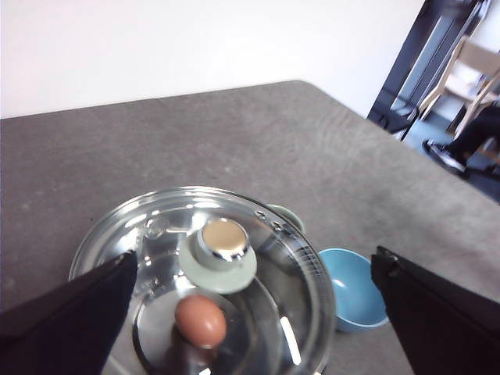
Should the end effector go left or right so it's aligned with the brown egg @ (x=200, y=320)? left
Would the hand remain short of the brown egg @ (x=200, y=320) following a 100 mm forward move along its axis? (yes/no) yes
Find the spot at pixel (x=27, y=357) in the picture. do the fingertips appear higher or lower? higher
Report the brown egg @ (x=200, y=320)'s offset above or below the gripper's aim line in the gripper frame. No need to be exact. down 178 mm
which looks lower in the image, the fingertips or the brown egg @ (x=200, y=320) the brown egg @ (x=200, y=320)
